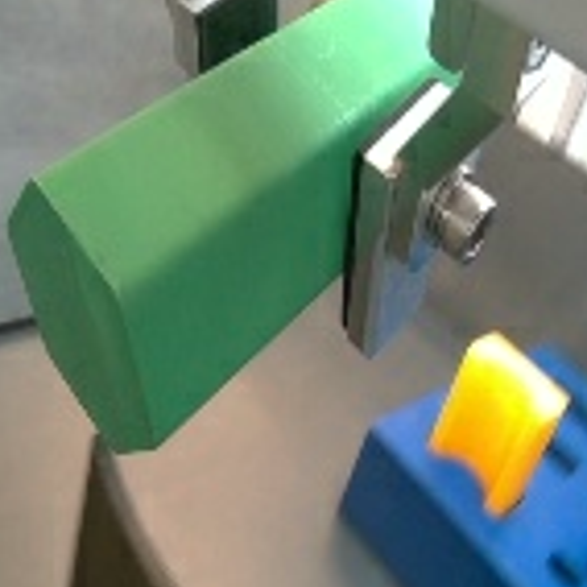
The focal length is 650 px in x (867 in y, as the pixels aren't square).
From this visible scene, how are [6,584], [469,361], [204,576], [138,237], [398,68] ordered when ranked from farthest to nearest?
[469,361], [204,576], [6,584], [398,68], [138,237]

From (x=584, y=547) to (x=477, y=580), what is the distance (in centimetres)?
7.2

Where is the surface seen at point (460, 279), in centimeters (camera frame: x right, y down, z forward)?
(15.2, -0.9, 59.4)

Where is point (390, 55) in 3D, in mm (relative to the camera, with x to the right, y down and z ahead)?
(18, -33, 124)

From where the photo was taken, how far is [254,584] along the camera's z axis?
1.023 feet

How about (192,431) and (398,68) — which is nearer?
(398,68)

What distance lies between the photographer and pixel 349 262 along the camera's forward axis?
12.6 cm

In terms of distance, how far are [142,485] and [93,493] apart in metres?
0.096

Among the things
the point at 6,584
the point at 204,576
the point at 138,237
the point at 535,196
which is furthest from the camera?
the point at 535,196

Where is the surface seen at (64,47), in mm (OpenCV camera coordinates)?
(-155, -124, 439)

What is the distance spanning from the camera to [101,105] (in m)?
0.453

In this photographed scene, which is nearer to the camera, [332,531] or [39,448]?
[39,448]

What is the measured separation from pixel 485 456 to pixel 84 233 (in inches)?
11.80

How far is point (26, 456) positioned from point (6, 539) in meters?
0.043

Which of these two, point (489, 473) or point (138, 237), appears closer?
point (138, 237)

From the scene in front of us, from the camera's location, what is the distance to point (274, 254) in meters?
0.109

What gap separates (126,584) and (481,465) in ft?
0.674

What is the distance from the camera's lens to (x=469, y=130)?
11.2 centimetres

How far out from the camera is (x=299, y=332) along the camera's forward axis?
1.645 ft

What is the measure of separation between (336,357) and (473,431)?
0.156 metres

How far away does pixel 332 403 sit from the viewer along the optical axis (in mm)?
450

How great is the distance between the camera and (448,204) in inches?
4.38

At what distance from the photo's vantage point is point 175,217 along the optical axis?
3.74 inches
